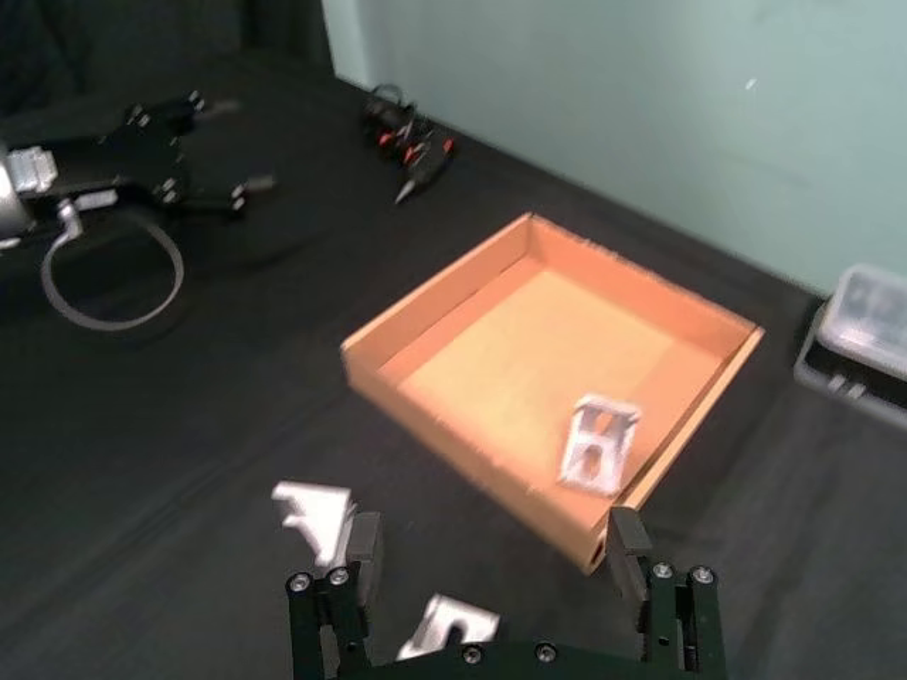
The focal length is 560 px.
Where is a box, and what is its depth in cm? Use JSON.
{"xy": [540, 319], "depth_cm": 43.6}
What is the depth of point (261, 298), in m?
0.449
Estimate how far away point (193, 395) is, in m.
0.381
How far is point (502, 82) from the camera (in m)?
0.916
